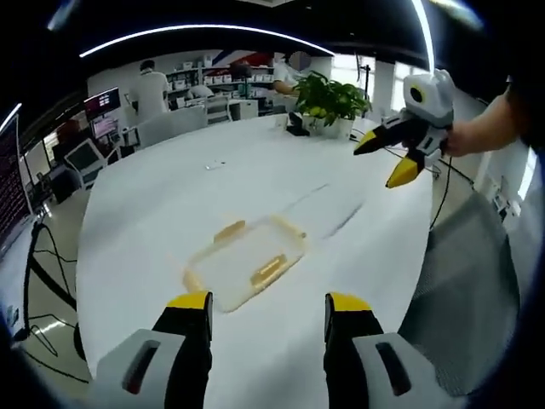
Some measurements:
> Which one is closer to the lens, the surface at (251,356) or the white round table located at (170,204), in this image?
The surface at (251,356)
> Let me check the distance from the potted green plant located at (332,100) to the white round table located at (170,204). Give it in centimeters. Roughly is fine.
77 cm
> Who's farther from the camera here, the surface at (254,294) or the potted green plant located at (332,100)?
The potted green plant located at (332,100)
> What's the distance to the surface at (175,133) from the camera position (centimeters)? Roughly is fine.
92 cm
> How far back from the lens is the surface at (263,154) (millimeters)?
596 mm
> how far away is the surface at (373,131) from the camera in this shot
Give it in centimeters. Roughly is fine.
22 cm
